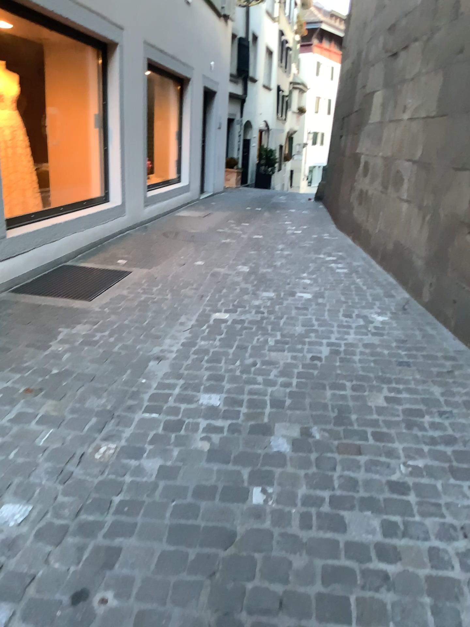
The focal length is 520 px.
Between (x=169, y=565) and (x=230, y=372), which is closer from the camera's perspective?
(x=169, y=565)

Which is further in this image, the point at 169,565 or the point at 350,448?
the point at 350,448

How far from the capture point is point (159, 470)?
6.37ft

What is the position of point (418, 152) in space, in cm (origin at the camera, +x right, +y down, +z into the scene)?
(154, -129, 435)

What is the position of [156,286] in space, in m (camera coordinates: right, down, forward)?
(-0.61, -0.16, 4.08)

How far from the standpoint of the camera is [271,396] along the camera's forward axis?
2.47 m

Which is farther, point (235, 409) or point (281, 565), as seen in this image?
point (235, 409)

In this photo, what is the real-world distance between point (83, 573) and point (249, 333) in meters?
1.90

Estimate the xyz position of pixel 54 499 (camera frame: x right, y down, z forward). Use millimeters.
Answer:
(-614, 657, 1772)

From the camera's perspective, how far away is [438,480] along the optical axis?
1897 millimetres

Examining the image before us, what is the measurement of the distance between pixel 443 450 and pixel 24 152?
3.49 metres

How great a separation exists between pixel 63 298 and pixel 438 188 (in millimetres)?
2878

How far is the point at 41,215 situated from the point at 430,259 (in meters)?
3.12

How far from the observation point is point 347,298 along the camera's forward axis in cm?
389

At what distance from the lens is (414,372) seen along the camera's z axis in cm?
274

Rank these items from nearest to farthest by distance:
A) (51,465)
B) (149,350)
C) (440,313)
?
1. (51,465)
2. (149,350)
3. (440,313)

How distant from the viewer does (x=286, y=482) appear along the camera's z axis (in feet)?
6.12

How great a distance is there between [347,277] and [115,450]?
297 cm

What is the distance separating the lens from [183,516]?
1.71 m

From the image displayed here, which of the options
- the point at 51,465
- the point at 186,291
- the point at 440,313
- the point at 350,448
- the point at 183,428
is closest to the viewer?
the point at 51,465

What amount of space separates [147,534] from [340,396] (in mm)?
1181

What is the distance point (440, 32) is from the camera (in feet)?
13.3

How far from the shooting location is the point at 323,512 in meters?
1.73
